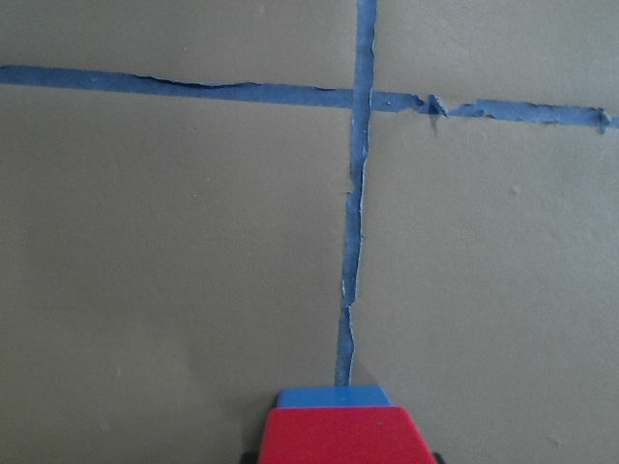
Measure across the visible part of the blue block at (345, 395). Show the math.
True size: about 5.1 cm
Opposite edges: (278, 397), (387, 395)
Size in the image = sqrt((387 - 278)^2 + (397 - 395)^2) = 109 px
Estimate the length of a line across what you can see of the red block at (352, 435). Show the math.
True size: about 5.6 cm
Opposite edges: (264, 435), (421, 435)
Size in the image = 421 - 264 = 157 px
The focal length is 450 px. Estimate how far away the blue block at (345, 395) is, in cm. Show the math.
Depth = focal length * true size / size in the image = 450 * 5.1 / 109 = 21.1 cm
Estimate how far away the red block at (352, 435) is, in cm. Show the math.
Depth = focal length * true size / size in the image = 450 * 5.6 / 157 = 16.1 cm
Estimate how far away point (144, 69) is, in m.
0.225
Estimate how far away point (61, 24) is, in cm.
22.5
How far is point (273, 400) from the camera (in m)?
0.220
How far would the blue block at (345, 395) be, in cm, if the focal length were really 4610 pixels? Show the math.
Depth = focal length * true size / size in the image = 4610 * 5.1 / 109 = 215.7 cm
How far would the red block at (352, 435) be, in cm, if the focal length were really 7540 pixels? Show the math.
Depth = focal length * true size / size in the image = 7540 * 5.6 / 157 = 268.9 cm
